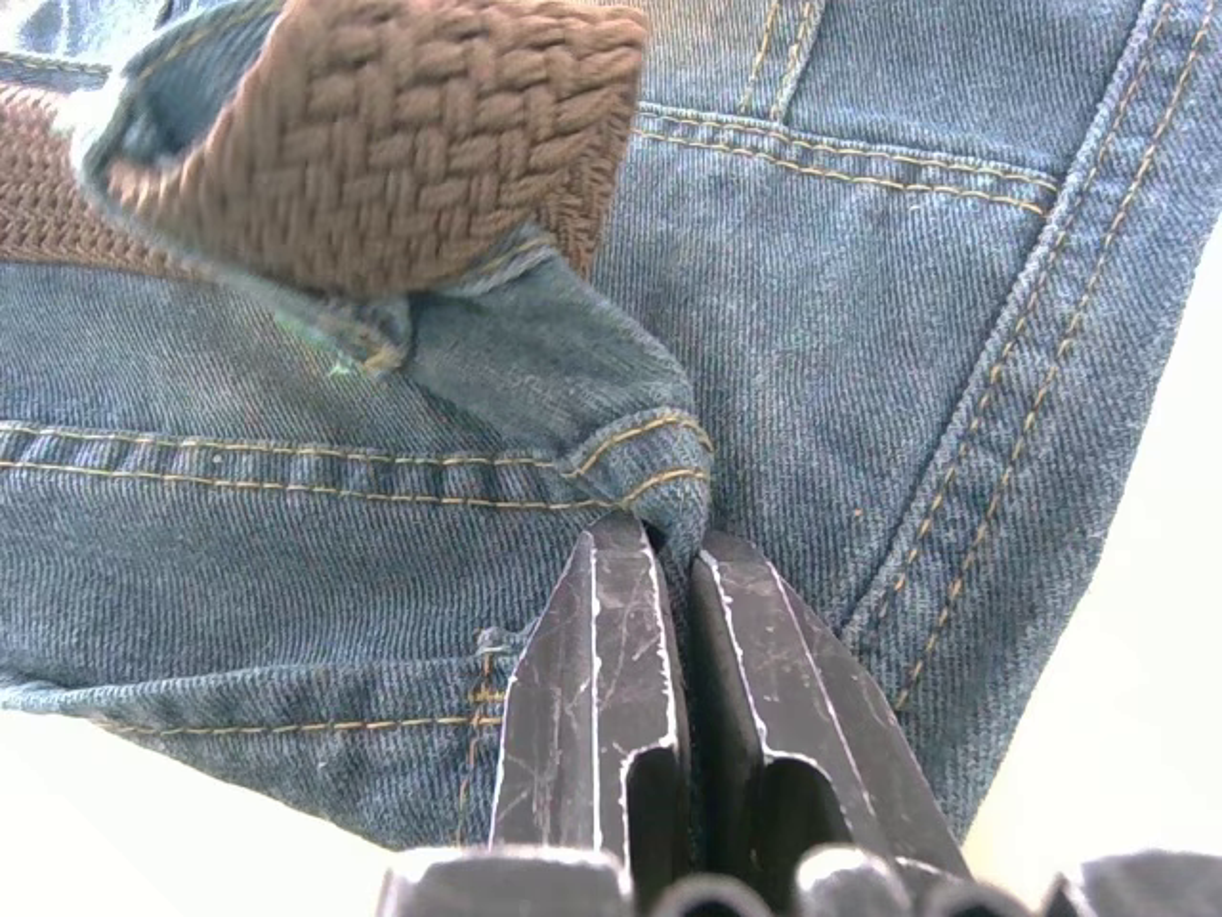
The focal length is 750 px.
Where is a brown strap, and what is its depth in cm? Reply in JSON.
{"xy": [392, 132], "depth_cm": 7.7}
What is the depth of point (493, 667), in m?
0.10
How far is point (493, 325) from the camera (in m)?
0.10
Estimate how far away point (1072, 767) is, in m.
0.09
